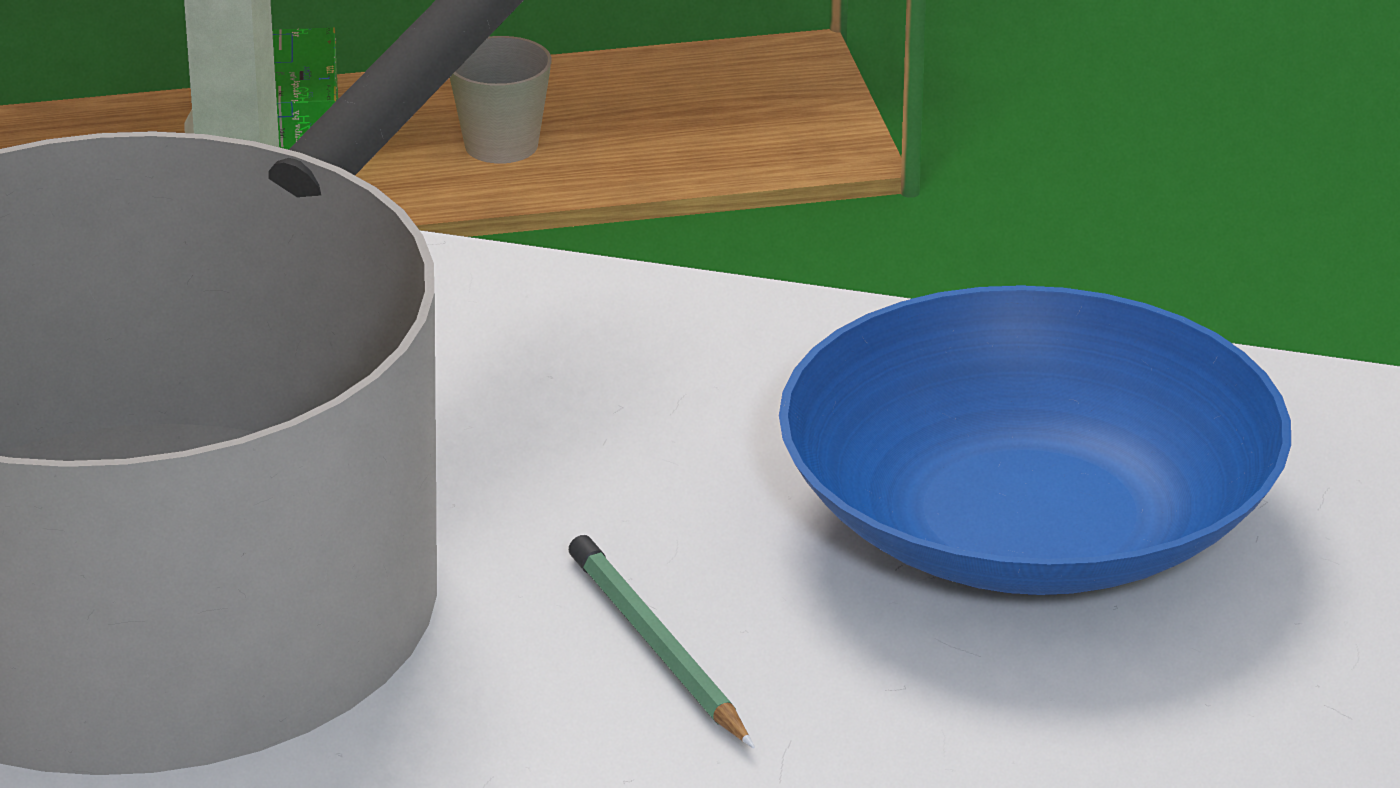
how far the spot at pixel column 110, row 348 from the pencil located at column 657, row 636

About 0.23 meters apart.

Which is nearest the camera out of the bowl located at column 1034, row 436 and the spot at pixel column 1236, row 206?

The closer one is the bowl located at column 1034, row 436.

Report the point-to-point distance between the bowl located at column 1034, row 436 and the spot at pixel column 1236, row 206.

That's roughly 1.99 meters.

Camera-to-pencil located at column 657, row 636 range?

That's 1.33 meters.

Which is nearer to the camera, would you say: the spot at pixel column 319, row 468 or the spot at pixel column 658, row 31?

The spot at pixel column 319, row 468 is closer to the camera.

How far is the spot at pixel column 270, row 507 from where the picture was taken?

It's roughly 1.25 meters from the lens.

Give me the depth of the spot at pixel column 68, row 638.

The camera is 1.25 meters from the spot at pixel column 68, row 638.

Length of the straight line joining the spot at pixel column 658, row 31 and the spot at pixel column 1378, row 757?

About 2.41 meters, straight-line.

